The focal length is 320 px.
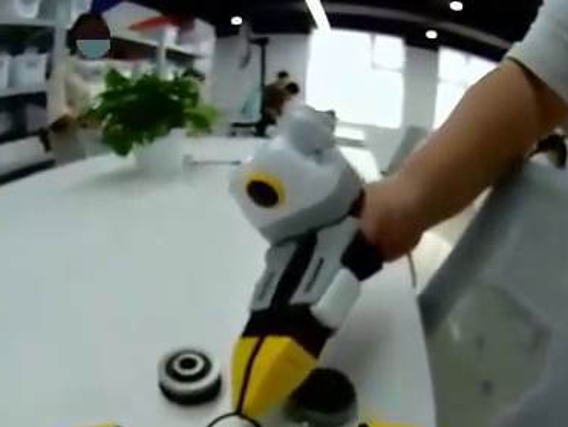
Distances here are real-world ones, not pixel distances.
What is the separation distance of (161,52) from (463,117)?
3564mm

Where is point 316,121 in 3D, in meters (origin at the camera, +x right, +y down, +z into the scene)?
(0.022, -0.061, 0.208)

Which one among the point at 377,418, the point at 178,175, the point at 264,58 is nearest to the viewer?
the point at 377,418

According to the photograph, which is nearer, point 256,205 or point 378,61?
point 256,205

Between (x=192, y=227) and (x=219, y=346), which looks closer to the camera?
(x=219, y=346)

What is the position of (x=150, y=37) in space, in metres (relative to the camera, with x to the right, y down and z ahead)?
(-1.346, -2.025, 3.012)

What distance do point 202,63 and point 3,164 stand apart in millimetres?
3089

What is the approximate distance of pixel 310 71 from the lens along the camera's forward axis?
4.668 meters

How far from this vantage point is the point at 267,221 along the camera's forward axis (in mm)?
227

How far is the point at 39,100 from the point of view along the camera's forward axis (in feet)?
6.705

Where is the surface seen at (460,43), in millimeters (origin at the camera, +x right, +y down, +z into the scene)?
(2820, -2803, 4100)

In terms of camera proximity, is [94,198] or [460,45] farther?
[460,45]

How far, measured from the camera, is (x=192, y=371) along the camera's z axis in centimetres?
18.0

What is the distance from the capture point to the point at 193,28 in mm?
3889

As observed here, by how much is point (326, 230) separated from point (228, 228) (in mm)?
283

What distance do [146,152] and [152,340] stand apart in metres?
0.686

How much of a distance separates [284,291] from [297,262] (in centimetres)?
2.3

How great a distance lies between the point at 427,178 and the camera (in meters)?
0.258

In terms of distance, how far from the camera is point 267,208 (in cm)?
22.0

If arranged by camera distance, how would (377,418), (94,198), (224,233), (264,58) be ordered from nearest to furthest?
(377,418), (224,233), (94,198), (264,58)

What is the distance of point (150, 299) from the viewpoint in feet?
0.934

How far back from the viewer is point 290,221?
0.221m

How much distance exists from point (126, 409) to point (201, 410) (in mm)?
50
